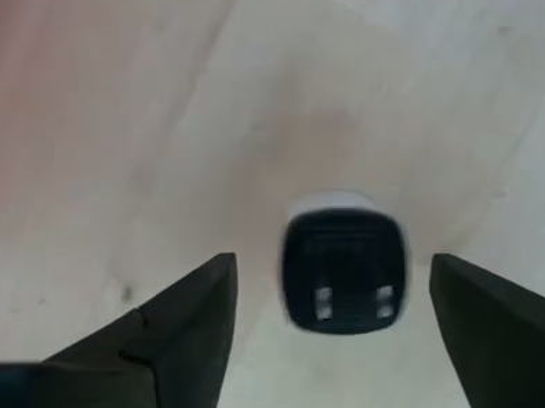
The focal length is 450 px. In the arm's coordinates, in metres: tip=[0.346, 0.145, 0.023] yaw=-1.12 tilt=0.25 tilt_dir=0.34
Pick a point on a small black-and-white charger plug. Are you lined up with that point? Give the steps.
Small black-and-white charger plug: pixel (345, 273)
Where the gripper would land: (333, 268)
Gap right in the picture ≈ 0.003 m
Gap up in the picture ≈ -0.001 m
Picture right, in the arm's axes = (cos(yaw), sin(yaw)) = (cos(-1.12), sin(-1.12)) = (0.436, -0.900)
Picture up, in the arm's axes = (-sin(yaw), cos(yaw)) = (0.900, 0.436)
Move = gap right × picture right + gap up × picture up = 0.003 × (0.436, -0.900) + (-0.001) × (0.900, 0.436) = (0.000, -0.003) m
Goal = tip + move = (0.346, 0.145) + (0.000, -0.003) = (0.346, 0.142) m
Distance to move = √(0.000² + (-0.003)²) = 0.003 m
Lined up (within 0.02 m)? 0.003 < 0.02, so yes
